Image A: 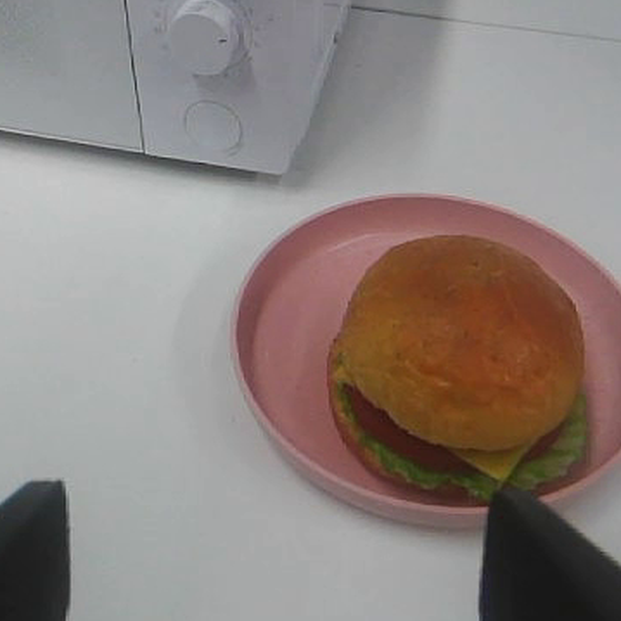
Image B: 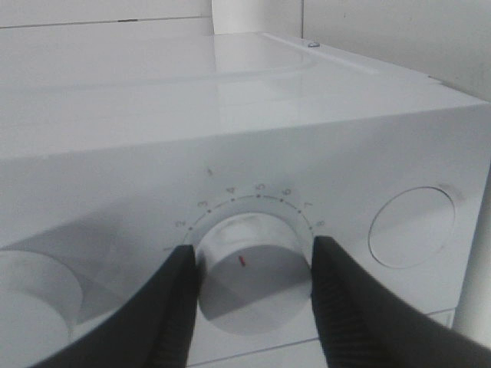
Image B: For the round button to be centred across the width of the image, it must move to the left.
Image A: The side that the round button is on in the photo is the left.
